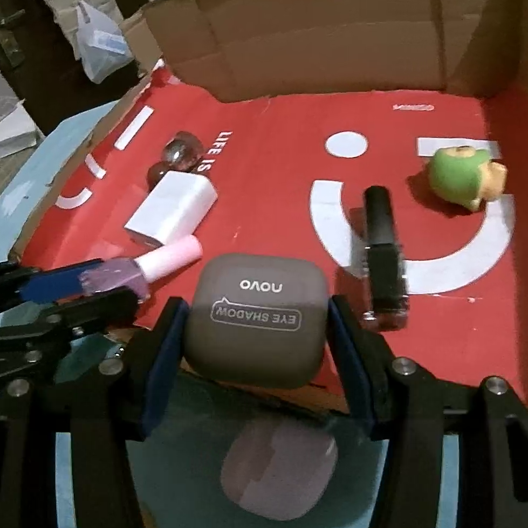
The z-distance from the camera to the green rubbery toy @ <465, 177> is 15.2 centimeters.
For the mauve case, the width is 4.6 centimeters.
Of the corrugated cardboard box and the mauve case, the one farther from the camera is the corrugated cardboard box.
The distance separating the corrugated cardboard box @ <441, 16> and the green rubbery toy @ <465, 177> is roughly 14.7 centimeters.
